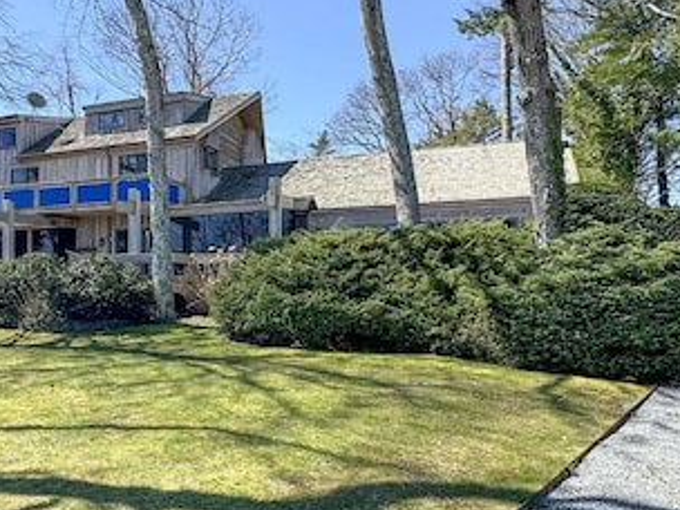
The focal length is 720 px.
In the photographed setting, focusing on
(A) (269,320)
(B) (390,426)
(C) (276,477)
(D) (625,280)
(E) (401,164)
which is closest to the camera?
(C) (276,477)

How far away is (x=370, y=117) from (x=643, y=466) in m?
31.6

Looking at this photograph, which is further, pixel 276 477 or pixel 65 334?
pixel 65 334

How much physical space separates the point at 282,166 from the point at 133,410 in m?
18.4

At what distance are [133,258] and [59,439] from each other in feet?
38.8

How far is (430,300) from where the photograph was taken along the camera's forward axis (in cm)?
838

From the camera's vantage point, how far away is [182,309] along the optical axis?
1363 centimetres

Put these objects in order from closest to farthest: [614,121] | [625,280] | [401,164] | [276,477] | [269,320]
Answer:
1. [276,477]
2. [625,280]
3. [269,320]
4. [401,164]
5. [614,121]

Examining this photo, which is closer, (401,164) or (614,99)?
(401,164)

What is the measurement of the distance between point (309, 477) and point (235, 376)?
9.55 feet

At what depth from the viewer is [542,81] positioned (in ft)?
28.1

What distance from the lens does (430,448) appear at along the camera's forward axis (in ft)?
15.6

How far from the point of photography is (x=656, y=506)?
421 centimetres

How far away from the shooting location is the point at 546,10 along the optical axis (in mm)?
24889

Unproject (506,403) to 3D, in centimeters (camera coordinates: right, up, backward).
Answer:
(125, -116, -611)

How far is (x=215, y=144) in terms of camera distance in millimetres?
22894

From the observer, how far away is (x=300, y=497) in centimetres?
375

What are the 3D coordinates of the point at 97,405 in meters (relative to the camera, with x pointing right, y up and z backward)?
(-1.93, -1.21, -5.56)

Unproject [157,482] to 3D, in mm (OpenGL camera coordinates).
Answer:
(-980, -1218, -3822)

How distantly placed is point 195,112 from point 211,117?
925 millimetres

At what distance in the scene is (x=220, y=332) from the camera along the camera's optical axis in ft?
32.9

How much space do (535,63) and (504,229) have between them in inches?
73.8

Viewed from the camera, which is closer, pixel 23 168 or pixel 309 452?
pixel 309 452
